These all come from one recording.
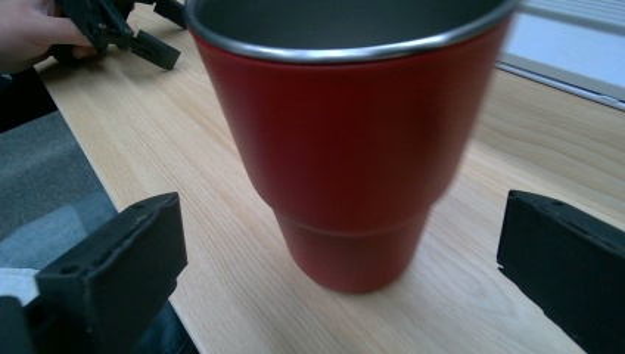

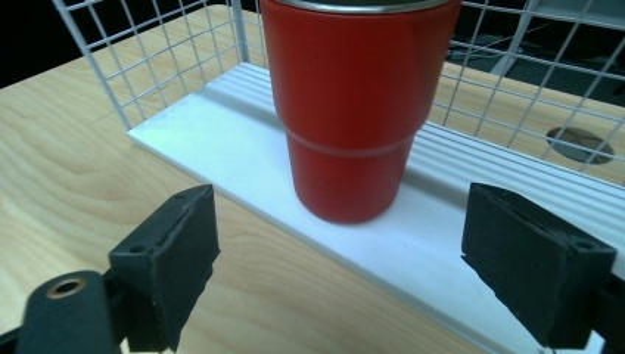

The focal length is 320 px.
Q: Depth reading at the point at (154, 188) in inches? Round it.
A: 10
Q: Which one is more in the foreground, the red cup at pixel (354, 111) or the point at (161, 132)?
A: red cup at pixel (354, 111)
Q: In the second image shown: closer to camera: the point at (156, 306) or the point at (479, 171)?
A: point at (156, 306)
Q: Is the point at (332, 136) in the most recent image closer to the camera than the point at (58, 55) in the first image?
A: yes
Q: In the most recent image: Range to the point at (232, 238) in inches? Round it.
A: 9
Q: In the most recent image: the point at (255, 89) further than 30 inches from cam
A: no
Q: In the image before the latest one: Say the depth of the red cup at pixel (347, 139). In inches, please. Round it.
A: 3
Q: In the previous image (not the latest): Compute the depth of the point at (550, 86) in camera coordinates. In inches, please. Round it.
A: 10
